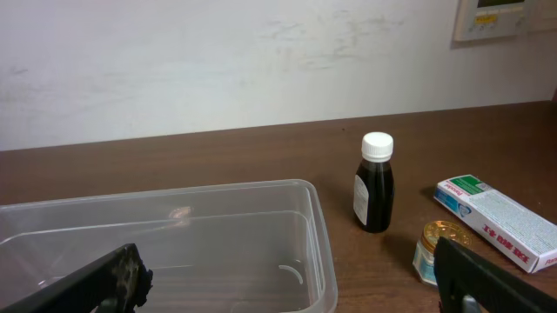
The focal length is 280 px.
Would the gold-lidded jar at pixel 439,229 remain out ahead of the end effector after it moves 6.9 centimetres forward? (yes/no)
yes

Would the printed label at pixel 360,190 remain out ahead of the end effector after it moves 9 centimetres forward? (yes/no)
yes

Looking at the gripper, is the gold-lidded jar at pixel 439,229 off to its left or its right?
right

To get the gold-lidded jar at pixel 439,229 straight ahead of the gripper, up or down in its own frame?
down

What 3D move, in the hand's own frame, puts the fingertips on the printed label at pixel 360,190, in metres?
right by 0.094 metres / down by 0.097 metres / forward by 0.201 metres

